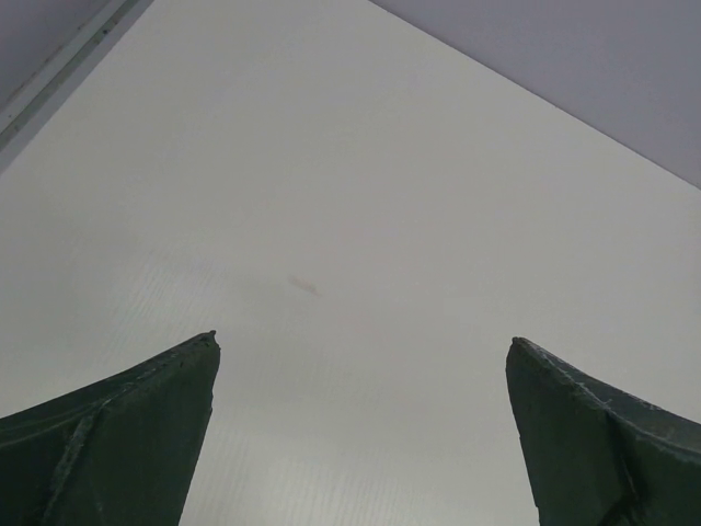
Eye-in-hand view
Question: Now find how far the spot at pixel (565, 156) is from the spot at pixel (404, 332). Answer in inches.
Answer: Looks like 14.3in.

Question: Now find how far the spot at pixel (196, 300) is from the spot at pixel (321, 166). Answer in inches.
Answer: Looks like 7.0in.

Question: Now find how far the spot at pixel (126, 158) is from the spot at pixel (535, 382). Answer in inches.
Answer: Looks like 15.1in.

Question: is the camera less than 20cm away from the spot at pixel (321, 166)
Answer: Nope

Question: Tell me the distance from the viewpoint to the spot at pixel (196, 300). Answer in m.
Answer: Looks like 0.371m.

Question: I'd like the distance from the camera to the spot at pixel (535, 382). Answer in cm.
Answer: It's 11.8cm away.

